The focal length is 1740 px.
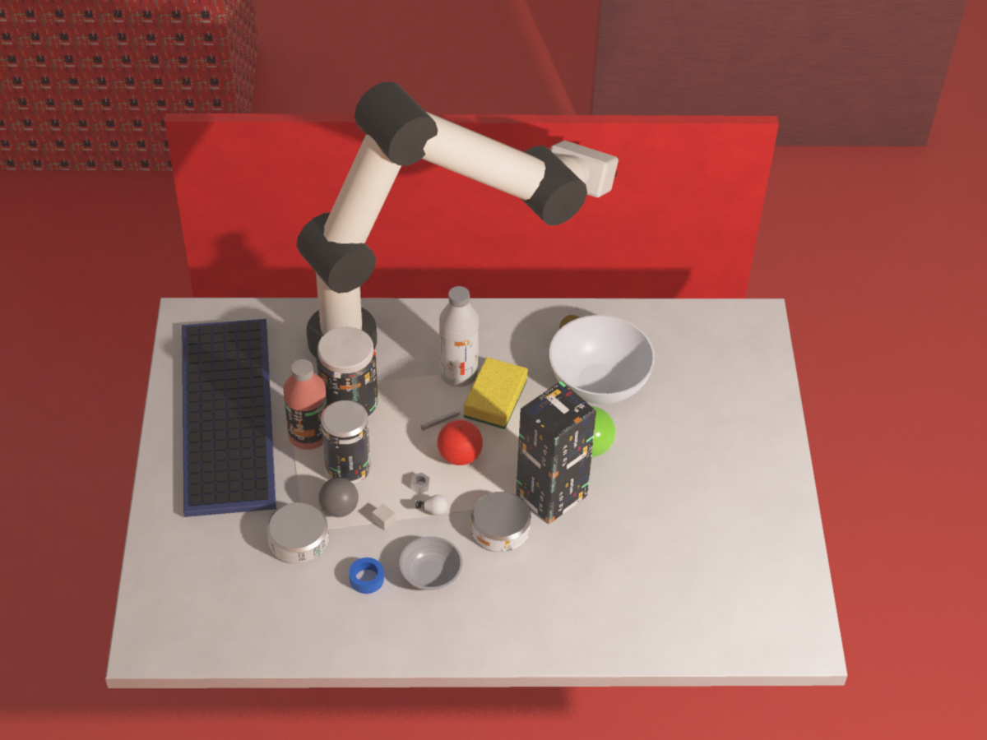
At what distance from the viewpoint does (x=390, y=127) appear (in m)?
2.39

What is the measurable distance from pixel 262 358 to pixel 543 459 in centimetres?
51.5

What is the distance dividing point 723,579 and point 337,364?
2.048ft

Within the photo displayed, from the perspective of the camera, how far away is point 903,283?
12.749 ft

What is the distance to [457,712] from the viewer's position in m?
3.17

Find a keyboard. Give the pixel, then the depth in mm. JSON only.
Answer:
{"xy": [227, 418], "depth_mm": 2577}

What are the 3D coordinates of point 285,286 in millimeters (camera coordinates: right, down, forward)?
(-376, -151, 3158)

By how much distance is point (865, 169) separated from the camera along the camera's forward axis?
412.1 centimetres

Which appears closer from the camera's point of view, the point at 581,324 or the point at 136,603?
the point at 136,603

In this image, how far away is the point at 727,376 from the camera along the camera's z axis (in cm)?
266.7

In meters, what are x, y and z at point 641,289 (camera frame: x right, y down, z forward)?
(0.271, -0.148, 3.178)

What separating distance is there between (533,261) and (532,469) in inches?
30.04

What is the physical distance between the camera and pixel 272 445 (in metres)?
2.55

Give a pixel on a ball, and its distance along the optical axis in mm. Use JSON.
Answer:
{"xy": [338, 497], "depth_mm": 2442}

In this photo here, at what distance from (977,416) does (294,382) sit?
68.79 inches

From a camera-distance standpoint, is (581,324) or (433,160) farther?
(581,324)

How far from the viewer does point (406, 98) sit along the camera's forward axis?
95.28 inches

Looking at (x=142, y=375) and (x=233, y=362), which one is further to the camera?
(x=142, y=375)

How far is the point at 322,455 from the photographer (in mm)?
2554
